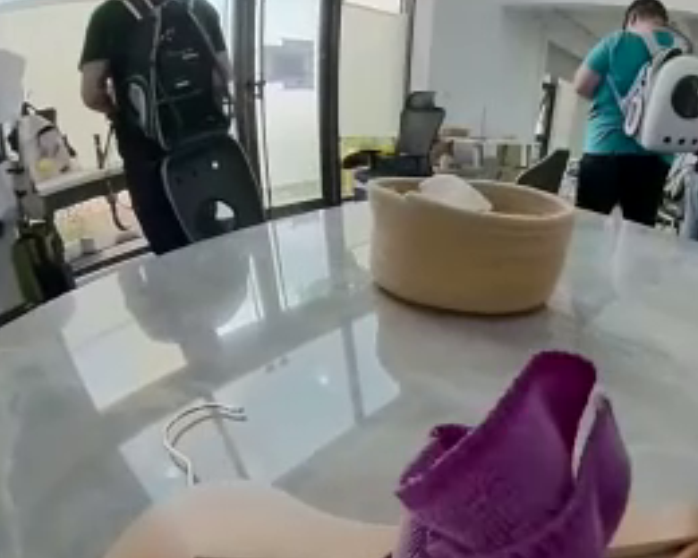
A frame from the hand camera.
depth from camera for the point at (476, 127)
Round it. approx. 4.79 m
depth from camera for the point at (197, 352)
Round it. approx. 0.34 m
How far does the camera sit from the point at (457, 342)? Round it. approx. 0.31 m
